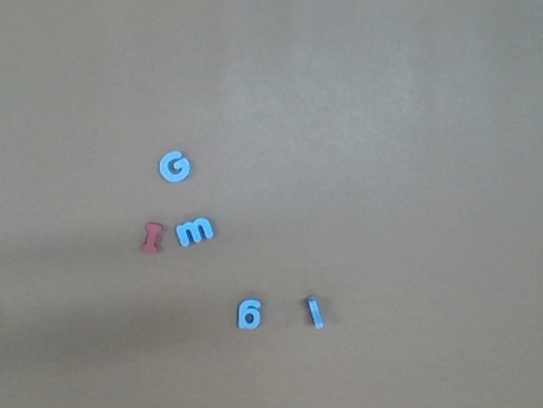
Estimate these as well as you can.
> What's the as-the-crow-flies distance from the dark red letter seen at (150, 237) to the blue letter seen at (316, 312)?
About 196 millimeters.
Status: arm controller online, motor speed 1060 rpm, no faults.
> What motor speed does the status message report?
1060 rpm
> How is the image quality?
Dim, slightly soft and grainy
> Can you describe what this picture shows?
A few small blue pieces and one dark red piece, shaped like letters or numbers, lie scattered on a plain grey-brown surface.
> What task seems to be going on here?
It may be picking up or arranging letter-shaped pieces, though no action is visible.
